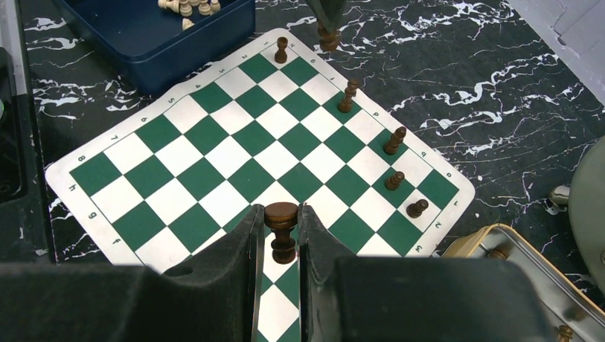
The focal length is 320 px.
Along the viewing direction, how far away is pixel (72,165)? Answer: It's 324 mm away.
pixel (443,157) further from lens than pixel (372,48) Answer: no
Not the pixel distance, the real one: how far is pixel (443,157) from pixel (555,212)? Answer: My estimate is 143 mm.
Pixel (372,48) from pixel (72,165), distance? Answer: It's about 393 mm.
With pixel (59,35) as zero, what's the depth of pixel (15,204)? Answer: That's about -90 mm.
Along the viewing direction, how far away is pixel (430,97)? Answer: 427 mm or so.
